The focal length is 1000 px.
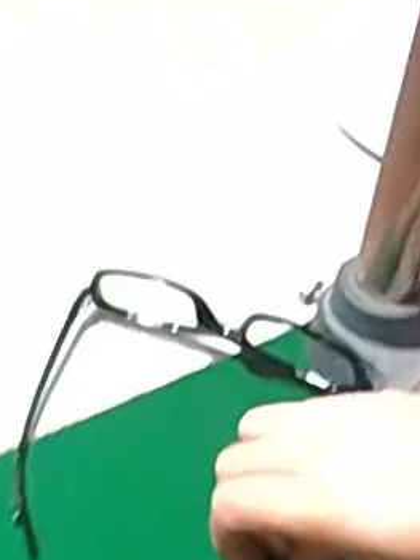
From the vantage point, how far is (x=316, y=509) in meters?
0.332

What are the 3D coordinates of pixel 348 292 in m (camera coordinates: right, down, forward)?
(0.061, 0.006, 0.448)

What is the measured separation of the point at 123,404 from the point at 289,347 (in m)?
0.081

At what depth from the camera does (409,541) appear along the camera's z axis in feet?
1.060

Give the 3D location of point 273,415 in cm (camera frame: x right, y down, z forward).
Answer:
(2.4, 5.2, 38.3)

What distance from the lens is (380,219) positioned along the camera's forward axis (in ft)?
1.384

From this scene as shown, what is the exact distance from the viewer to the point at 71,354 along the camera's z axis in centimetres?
47.0

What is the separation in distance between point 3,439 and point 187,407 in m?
0.083

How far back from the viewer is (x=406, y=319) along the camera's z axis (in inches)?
17.32

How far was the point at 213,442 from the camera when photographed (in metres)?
0.433

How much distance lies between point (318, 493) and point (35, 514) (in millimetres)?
125

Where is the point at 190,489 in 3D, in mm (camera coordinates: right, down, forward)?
(-8, 88, 415)

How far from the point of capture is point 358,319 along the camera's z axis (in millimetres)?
448

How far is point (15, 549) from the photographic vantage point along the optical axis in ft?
1.252

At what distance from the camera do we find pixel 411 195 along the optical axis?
1.341ft
